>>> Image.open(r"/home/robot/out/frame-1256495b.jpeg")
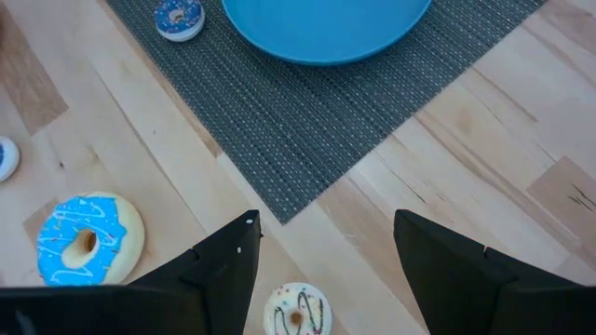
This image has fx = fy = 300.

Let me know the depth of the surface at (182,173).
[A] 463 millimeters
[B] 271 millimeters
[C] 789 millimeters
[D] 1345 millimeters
B
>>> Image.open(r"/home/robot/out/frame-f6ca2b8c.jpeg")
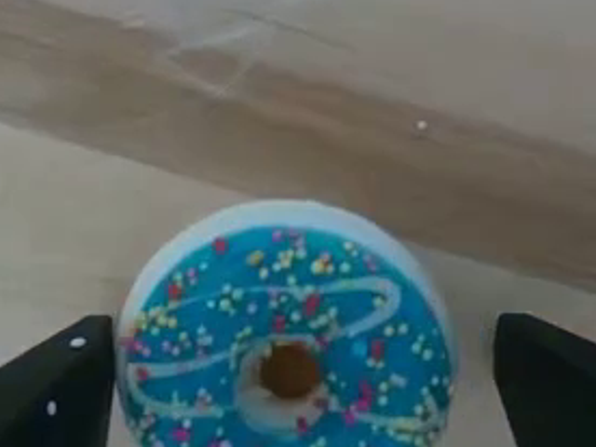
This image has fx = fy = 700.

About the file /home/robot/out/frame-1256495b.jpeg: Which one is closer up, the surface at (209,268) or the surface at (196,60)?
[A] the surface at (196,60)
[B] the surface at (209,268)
B
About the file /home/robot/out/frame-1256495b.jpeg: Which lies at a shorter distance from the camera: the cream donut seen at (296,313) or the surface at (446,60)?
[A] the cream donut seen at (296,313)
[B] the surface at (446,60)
A
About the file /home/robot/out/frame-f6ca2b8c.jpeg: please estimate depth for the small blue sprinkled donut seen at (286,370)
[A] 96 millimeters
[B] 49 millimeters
A
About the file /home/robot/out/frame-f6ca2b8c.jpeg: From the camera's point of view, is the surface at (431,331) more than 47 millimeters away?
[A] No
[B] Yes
B
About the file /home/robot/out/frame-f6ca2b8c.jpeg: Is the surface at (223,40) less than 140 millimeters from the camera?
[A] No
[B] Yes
B
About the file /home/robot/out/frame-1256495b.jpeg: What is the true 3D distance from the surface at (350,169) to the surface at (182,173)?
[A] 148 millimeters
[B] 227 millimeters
A
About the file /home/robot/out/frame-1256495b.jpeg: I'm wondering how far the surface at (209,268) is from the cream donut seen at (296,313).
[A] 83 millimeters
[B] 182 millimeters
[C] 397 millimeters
B
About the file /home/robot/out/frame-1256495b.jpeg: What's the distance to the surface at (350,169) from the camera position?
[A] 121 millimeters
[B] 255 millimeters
B
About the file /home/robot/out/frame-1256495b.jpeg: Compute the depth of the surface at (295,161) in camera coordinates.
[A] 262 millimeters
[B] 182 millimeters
A
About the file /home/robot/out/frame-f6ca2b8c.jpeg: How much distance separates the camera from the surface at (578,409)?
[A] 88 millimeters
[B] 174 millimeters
A
